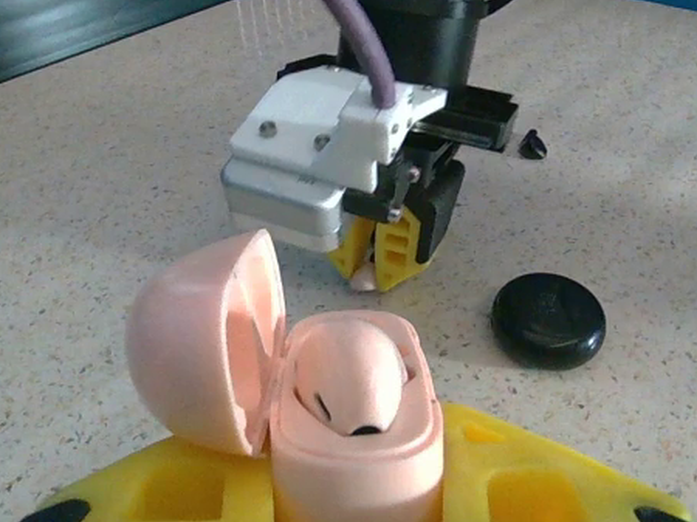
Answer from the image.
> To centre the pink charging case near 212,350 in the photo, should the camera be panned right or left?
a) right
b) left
b)
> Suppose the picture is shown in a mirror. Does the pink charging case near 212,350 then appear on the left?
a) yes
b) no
b)
